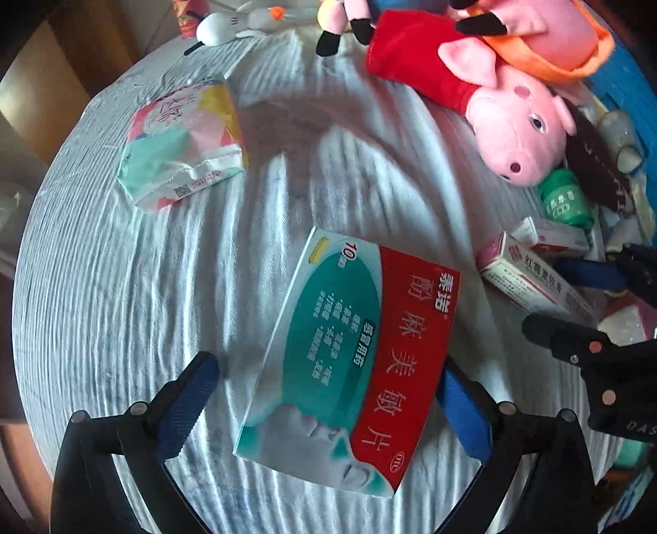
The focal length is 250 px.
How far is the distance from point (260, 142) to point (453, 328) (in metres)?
0.17

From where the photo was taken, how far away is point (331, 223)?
0.14 meters

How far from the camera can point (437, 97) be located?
0.535 ft

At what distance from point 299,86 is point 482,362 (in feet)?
0.82

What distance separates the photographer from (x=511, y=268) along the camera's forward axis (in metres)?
0.10

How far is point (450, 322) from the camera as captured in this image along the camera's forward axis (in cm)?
9.6

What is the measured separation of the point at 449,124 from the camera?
16.5 centimetres

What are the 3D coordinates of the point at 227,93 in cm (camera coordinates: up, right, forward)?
(11.7, -6.1, 11.9)

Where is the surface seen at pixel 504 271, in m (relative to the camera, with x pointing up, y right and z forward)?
(0.005, 0.095, 0.109)

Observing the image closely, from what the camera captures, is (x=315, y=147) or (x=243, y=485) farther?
(x=315, y=147)

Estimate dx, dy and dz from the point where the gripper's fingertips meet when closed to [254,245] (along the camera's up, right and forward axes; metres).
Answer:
(0.053, -0.037, 0.000)

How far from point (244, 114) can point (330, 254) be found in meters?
0.15

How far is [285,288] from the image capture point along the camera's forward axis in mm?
124

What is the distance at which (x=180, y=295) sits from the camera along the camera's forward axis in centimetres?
12.2

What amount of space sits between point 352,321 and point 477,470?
12.1 centimetres

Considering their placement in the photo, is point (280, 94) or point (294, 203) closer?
point (294, 203)

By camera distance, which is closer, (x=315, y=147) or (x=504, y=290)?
(x=504, y=290)

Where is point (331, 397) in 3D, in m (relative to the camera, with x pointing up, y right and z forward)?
(-0.043, 0.002, 0.087)

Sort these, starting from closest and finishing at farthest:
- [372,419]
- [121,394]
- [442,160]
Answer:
[372,419]
[121,394]
[442,160]

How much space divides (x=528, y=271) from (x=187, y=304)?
182 mm

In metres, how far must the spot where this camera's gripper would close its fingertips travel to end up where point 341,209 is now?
0.07

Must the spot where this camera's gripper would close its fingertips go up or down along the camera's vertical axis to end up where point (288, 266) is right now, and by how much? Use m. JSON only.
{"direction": "up", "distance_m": 0.042}

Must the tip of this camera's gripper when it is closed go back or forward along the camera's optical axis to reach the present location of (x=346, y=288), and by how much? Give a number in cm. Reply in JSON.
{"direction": "back", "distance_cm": 3.1}

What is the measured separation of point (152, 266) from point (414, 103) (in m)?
0.23

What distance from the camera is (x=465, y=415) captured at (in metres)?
0.07

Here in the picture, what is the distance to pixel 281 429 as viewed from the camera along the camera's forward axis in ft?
0.27

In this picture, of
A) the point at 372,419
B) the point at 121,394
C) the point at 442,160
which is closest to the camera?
the point at 372,419
